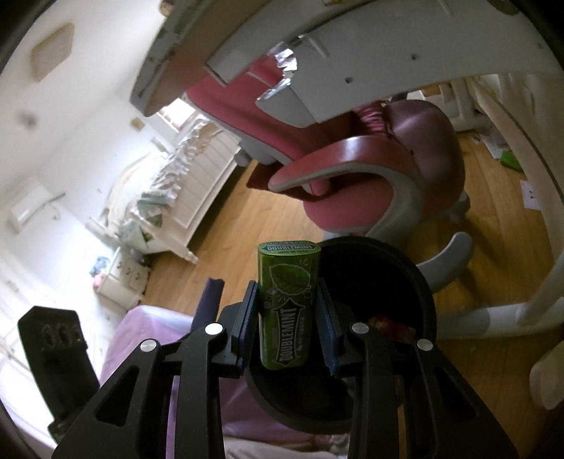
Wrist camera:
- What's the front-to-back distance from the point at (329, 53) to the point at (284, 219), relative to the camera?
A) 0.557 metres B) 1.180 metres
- B) 1.180 metres
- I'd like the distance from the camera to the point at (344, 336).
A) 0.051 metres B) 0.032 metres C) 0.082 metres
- C) 0.082 metres
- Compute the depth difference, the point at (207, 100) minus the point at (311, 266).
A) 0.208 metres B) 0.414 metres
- A) 0.208 metres
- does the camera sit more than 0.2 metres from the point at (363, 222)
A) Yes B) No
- A) Yes
